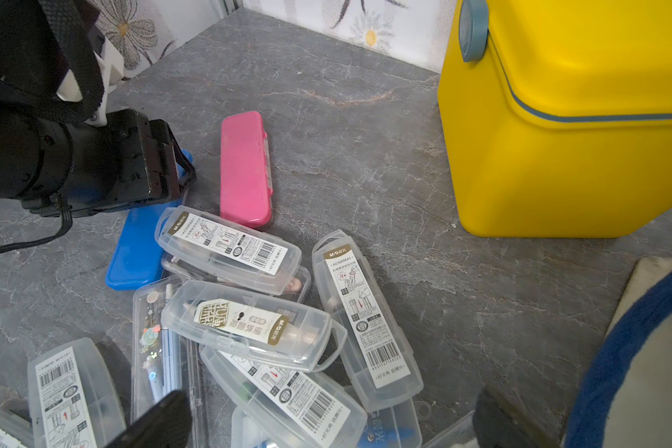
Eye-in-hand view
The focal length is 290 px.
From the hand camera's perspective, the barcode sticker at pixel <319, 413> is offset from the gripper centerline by 7.0 centimetres down.
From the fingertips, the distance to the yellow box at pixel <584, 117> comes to 18.6 centimetres.
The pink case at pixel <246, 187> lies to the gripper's left.
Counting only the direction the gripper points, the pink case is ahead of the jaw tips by 23.7 centimetres.
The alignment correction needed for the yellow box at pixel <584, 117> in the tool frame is 13.5 centimetres right and 7.7 centimetres up.
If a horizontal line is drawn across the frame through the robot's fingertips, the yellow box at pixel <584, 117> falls above it.
